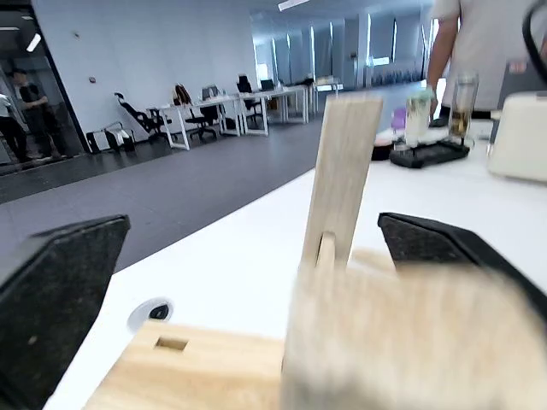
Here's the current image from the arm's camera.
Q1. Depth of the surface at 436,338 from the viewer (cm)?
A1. The surface at 436,338 sits about 4.0 centimetres away.

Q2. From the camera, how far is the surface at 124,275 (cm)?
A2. Around 43.8 centimetres.

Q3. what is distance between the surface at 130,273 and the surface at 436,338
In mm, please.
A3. It's about 487 millimetres.

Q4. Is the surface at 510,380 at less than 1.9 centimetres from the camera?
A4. no

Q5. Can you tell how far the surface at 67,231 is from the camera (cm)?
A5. Looks like 6.6 centimetres.

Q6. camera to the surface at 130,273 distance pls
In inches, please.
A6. I'd estimate 17.4 inches.

